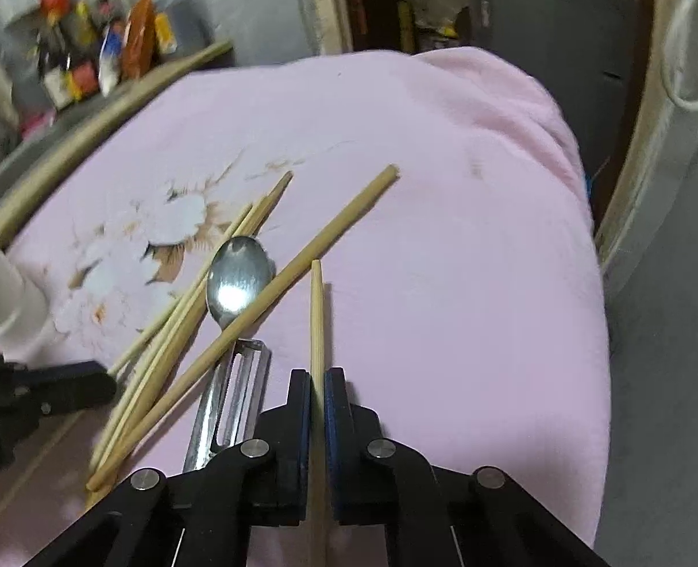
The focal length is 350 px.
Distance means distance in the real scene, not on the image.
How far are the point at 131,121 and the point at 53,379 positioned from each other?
0.39m

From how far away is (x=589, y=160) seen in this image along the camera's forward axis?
922 millimetres

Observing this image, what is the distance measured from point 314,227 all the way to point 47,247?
9.81 inches

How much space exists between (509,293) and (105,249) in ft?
0.82

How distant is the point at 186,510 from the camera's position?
2.32 inches

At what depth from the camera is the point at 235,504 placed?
60mm

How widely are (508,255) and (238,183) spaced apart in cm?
17.6

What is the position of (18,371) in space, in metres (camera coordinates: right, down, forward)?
(-0.156, 0.043, 0.109)

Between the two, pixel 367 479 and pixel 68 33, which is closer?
pixel 367 479

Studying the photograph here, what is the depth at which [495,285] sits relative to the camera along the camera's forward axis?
0.15 metres

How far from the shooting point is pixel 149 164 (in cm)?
27.1

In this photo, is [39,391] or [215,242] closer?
[39,391]

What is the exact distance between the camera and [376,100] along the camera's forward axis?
269mm

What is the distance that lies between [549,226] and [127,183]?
32.2cm

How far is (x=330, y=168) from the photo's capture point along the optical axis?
8.78 inches

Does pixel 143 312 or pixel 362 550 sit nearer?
pixel 362 550

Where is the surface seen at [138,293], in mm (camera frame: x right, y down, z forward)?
(-120, 6, 177)

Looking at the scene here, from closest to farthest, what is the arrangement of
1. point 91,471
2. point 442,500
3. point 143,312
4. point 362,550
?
point 442,500
point 362,550
point 91,471
point 143,312

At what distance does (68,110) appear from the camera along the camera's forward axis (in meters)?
0.59

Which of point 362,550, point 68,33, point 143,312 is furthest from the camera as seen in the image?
point 68,33

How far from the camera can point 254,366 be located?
13.6 cm

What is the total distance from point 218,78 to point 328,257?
357mm

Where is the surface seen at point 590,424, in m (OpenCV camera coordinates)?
(0.095, 0.053, 0.105)
